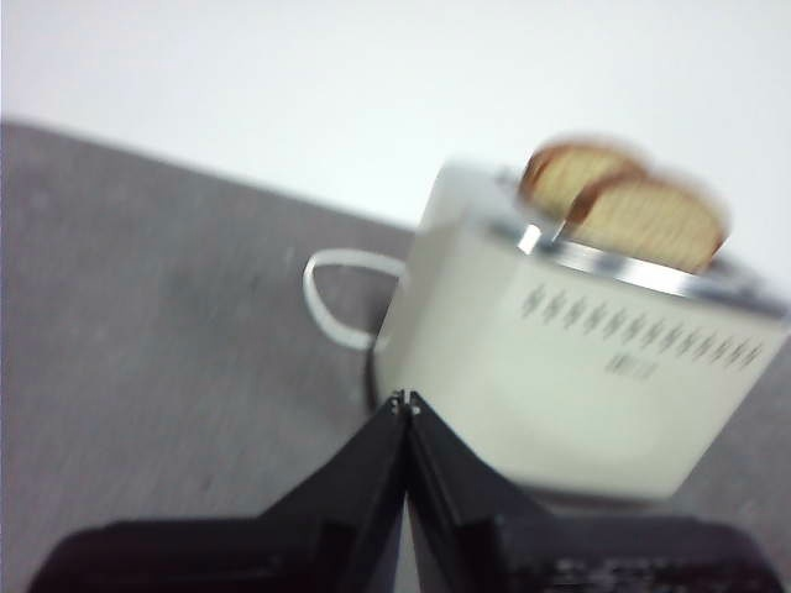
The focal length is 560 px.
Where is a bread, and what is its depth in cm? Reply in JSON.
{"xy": [643, 222], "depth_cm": 33.0}
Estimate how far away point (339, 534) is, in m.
0.07
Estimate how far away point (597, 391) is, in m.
0.35
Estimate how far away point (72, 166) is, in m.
0.63
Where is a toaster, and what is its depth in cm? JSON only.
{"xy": [581, 384], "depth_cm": 34.3}
